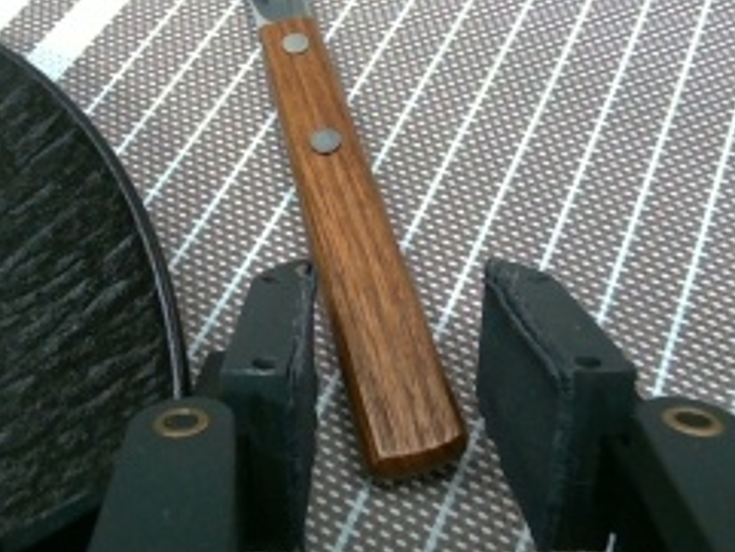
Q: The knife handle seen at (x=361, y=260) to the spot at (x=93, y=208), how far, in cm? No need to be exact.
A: roughly 4cm
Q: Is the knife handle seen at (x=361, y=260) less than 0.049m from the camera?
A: no
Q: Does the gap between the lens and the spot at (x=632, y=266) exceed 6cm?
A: yes
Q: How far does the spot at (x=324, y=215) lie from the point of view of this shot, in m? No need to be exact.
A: Maybe 0.12m.
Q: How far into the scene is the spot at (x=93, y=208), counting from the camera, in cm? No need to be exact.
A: Close to 11cm.
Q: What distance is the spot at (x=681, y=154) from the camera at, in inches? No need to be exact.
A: Roughly 5in.
